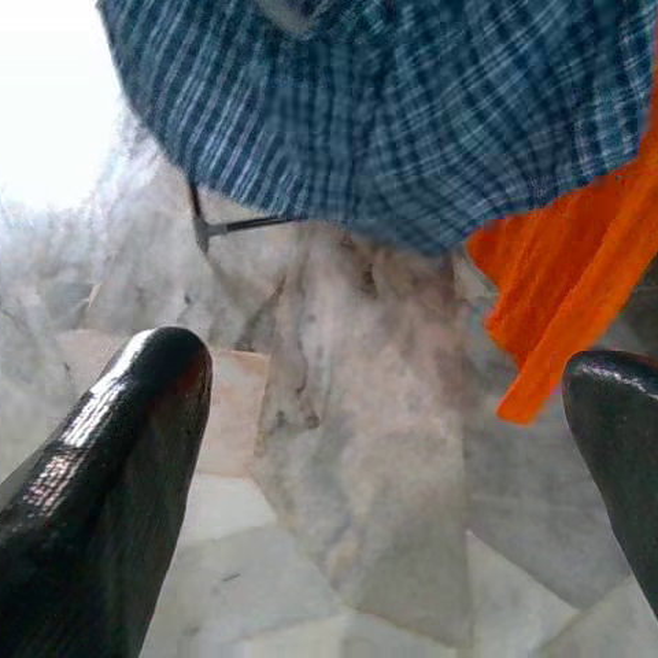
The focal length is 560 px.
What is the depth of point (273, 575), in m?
0.694
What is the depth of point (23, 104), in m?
1.152
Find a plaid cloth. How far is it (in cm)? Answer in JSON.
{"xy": [536, 99], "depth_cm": 36.1}
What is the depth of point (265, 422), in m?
0.804
